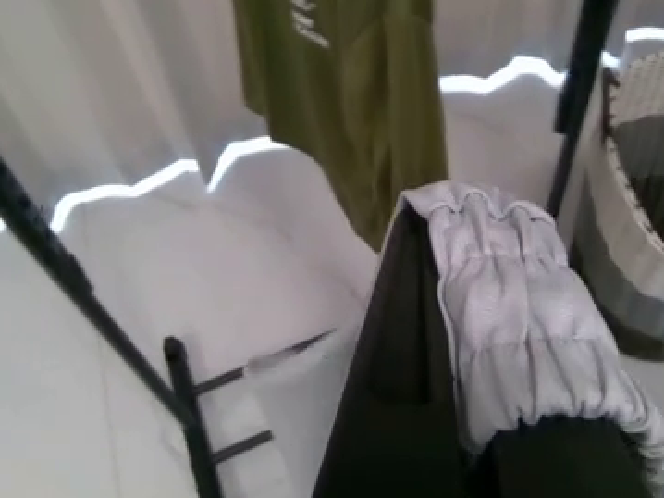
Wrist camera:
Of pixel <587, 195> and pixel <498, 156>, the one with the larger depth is pixel <498, 156>.
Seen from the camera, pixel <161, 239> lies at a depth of 1.42 meters.
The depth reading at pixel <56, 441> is 1.15 meters.
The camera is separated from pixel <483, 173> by 1.44 meters.
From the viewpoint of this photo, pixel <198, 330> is 1.26 meters away.
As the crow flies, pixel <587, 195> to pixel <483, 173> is 0.50 meters.
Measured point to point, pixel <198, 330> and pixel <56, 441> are 0.31 meters apart.
